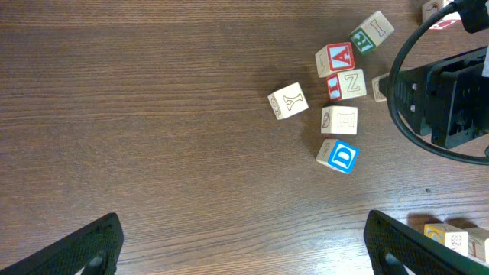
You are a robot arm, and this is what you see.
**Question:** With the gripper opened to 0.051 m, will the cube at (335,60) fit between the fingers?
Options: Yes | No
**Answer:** Yes

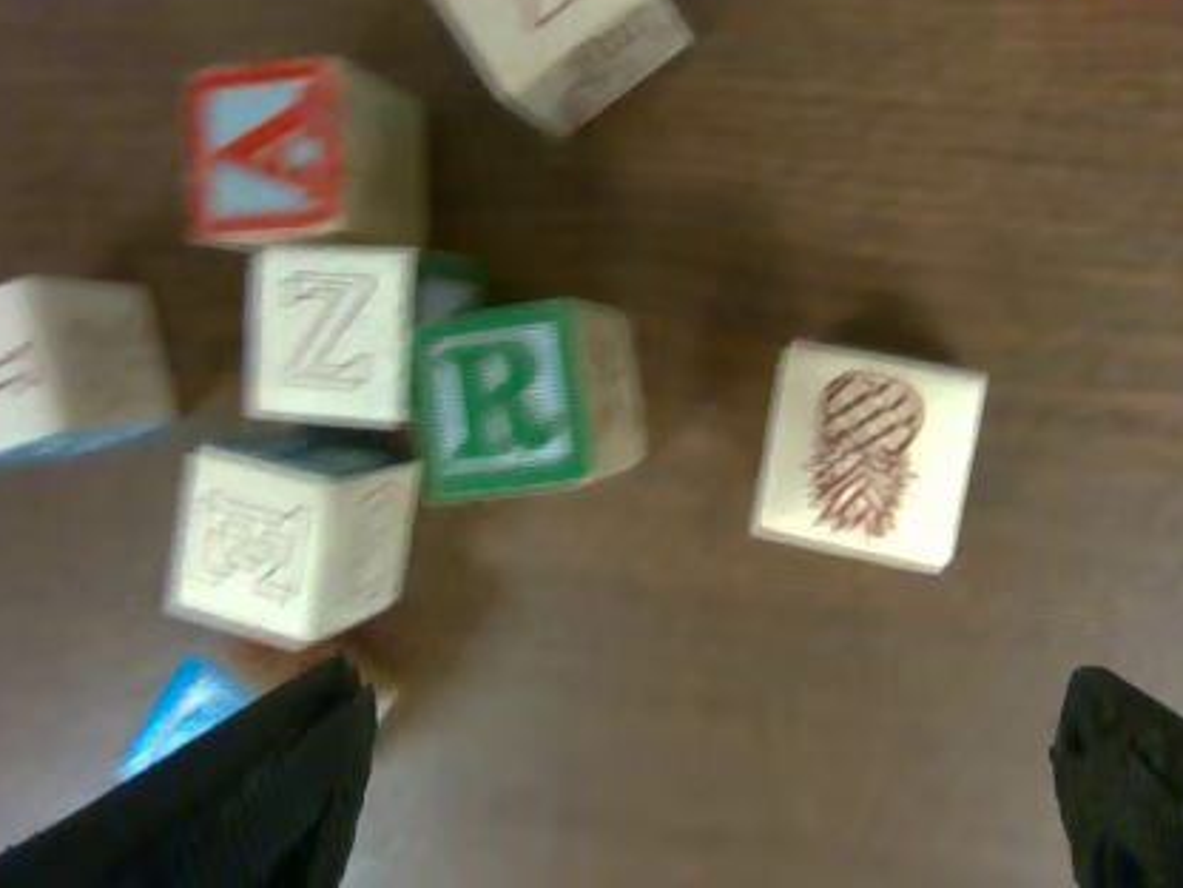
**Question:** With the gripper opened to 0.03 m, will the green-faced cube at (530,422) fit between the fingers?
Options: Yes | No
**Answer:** No

